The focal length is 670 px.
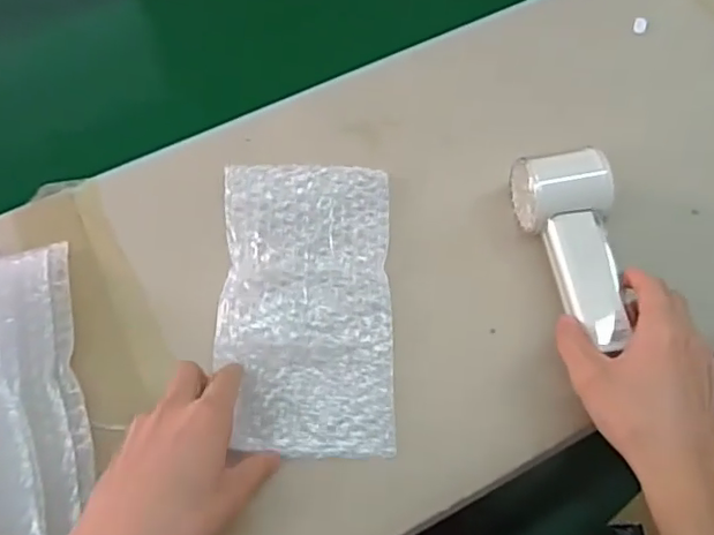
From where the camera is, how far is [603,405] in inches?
15.34

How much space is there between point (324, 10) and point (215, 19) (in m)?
0.113

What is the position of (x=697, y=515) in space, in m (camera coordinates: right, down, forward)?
(0.183, 0.134, 0.359)

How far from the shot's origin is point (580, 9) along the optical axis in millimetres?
596

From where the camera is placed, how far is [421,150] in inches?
20.61

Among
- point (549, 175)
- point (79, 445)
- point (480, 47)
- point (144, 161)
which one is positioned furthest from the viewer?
point (480, 47)

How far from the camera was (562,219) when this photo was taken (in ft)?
1.538

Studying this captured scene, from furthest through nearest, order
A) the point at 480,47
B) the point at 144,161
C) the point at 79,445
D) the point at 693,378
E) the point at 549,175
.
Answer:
the point at 480,47, the point at 144,161, the point at 549,175, the point at 79,445, the point at 693,378

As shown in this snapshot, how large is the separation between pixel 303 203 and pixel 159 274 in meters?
0.119

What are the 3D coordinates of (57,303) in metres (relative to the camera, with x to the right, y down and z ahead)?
(-0.205, 0.025, 0.456)

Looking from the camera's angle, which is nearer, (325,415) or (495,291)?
(325,415)

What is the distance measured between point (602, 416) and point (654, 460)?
35 millimetres

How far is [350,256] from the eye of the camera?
1.604 feet

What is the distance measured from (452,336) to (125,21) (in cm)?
45.6

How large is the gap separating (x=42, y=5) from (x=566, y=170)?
19.53 inches

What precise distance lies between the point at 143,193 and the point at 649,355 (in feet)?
1.223

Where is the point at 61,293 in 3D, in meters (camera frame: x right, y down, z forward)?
(-0.206, 0.018, 0.463)

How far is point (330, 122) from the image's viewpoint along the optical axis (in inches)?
21.21

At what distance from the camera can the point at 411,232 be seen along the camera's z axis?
0.500 meters

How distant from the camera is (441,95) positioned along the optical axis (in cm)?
55.0

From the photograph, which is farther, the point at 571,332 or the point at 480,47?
the point at 480,47

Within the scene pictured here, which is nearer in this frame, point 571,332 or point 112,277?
point 571,332

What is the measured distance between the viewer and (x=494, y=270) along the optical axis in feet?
1.611
